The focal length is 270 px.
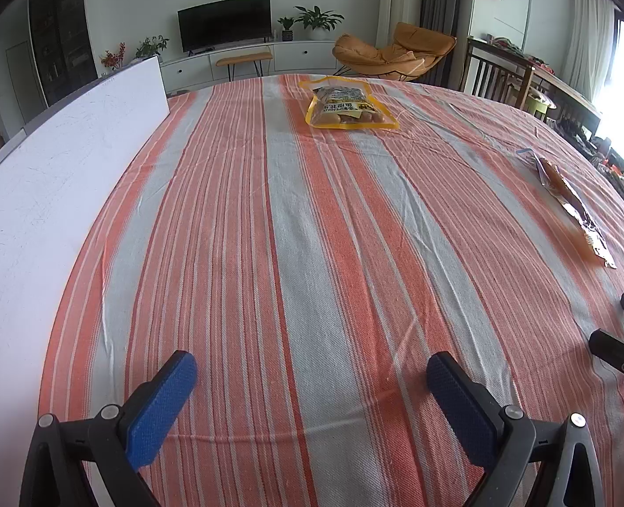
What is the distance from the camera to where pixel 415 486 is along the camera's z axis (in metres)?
0.069

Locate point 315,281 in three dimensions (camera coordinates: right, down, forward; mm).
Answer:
(2, 14, 132)

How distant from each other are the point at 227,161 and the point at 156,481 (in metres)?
0.221

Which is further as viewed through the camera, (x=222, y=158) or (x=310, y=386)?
(x=222, y=158)

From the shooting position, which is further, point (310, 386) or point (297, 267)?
point (297, 267)

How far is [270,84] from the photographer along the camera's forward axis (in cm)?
36.3

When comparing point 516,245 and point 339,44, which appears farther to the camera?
point 339,44

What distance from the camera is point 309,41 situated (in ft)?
6.243

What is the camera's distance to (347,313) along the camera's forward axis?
120 millimetres

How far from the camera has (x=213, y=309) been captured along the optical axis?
12.2cm

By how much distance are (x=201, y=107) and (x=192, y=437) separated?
380 millimetres

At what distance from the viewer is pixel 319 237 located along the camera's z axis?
151 millimetres

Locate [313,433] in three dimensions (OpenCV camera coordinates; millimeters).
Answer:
(1, 68, 86)

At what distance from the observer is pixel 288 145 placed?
8.82 inches

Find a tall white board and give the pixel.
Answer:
(38, 184)

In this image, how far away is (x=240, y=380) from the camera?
10.0cm

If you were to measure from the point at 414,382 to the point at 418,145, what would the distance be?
216mm

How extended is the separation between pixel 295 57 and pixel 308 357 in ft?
8.627
